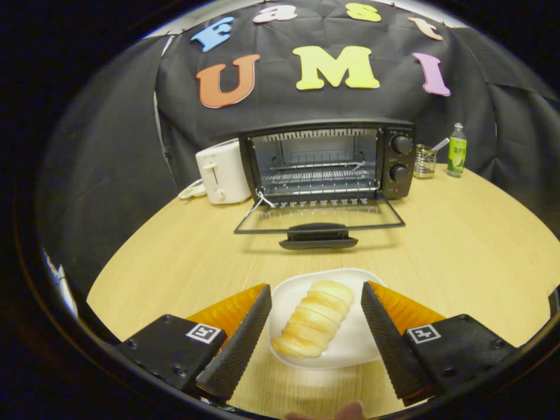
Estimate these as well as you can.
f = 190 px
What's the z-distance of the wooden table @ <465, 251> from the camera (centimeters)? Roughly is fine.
17 cm.

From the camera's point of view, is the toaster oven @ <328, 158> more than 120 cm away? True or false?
False.

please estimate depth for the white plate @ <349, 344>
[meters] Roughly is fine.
0.13 m.

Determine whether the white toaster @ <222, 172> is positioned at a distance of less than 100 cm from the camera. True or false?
True.

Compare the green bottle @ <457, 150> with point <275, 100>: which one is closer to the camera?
The green bottle @ <457, 150>.

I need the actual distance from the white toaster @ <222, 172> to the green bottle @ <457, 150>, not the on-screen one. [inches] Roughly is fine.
26 in.

